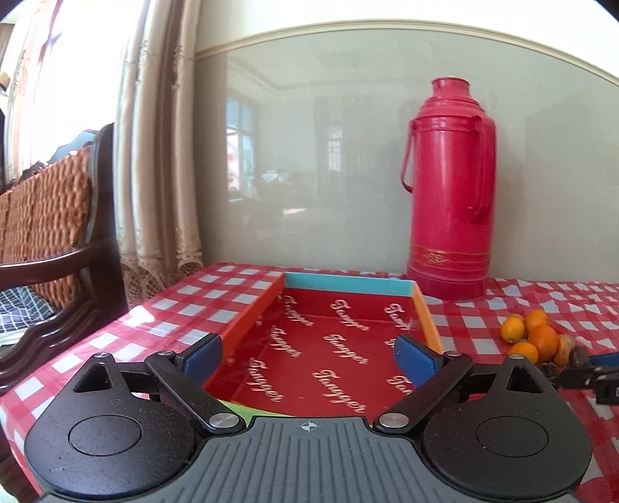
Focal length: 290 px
Need the farther of the tall red thermos located at x=451, y=194 and the curtain located at x=155, y=155 from the camera.
The curtain is farther.
Need the farther of pixel x=408, y=285 and the orange-walled box located at x=252, y=313 from the camera.
Pixel x=408, y=285 is farther.
Need the farther of pixel x=550, y=309 and pixel x=88, y=226 from the camera.
Pixel x=88, y=226 is farther.
Need the farther of pixel x=440, y=61 and pixel x=320, y=401 from the camera.
Pixel x=440, y=61 is farther.
